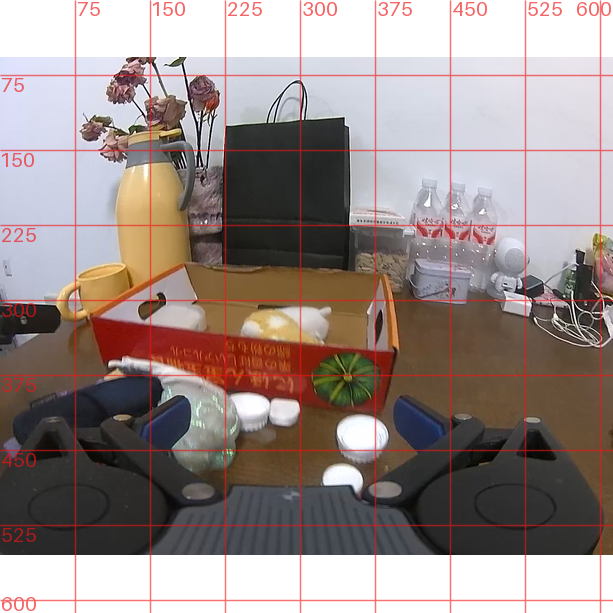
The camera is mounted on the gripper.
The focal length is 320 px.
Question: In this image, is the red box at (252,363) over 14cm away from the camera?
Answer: Yes.

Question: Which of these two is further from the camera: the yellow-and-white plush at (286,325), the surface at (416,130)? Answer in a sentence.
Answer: Looking at the yellow-and-white plush at (286,325) and the surface at (416,130), the one further back is the surface at (416,130).

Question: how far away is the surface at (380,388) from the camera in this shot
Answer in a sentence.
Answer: The range from the camera to the surface at (380,388) is 26.8cm.

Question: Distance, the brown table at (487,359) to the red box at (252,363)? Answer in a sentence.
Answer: The segment joining the brown table at (487,359) and the red box at (252,363) has a length of 30.4cm.

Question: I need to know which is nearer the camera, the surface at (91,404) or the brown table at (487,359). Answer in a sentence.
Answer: Measured from the camera, the closer of the surface at (91,404) and the brown table at (487,359) is the surface at (91,404).

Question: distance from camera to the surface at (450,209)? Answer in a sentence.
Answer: In this image, the depth of the surface at (450,209) is roughly 59.9cm.

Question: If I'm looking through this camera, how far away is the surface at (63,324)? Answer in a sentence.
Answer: In camera coordinates, the surface at (63,324) has a depth of 44.4cm.

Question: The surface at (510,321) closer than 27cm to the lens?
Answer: No.

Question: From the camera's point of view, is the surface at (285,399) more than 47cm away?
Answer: No.

